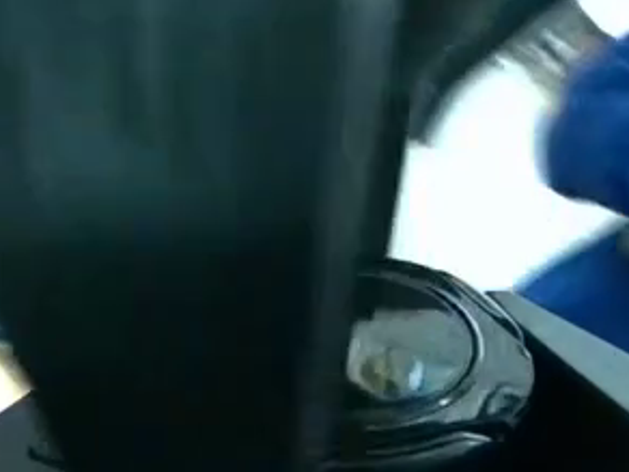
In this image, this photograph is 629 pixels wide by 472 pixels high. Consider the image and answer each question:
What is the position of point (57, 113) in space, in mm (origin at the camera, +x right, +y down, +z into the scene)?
(-15, -7, 40)

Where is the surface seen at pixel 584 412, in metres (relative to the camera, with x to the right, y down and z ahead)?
(0.028, 0.019, 0.076)

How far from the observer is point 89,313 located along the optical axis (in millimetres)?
45

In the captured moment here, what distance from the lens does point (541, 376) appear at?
85 mm

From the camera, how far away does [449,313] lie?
0.094 m

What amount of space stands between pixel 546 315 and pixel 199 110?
0.228ft

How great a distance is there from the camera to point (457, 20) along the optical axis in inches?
4.96

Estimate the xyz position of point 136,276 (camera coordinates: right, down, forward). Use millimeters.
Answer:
(-12, 3, 45)

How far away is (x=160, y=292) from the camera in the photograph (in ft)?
0.149

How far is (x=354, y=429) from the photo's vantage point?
7.5cm

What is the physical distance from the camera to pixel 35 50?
3.9 centimetres

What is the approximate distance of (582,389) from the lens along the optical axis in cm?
7.7

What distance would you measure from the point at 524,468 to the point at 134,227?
65 millimetres

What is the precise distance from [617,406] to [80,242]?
0.055 m

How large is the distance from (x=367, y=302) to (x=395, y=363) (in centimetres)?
1.2

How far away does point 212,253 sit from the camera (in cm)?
4.5
